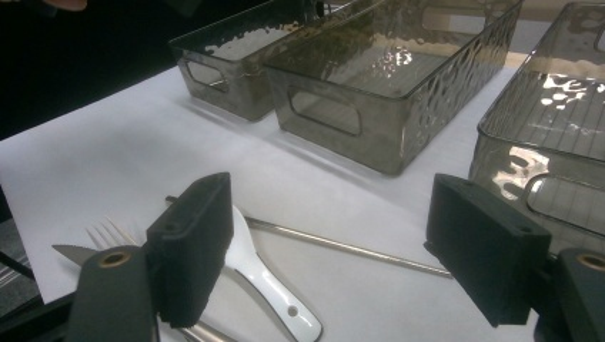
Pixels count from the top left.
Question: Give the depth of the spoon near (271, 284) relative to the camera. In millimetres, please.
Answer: I'd estimate 198 millimetres.

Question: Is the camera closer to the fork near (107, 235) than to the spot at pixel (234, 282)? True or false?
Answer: False.

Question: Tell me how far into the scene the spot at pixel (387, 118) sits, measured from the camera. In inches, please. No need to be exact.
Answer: Roughly 9 inches from the viewpoint.

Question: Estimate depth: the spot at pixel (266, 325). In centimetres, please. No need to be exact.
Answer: The spot at pixel (266, 325) sits about 19 centimetres away.

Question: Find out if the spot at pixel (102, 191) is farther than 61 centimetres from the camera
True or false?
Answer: False.

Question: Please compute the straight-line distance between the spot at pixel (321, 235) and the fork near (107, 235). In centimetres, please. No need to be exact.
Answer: It's about 18 centimetres.

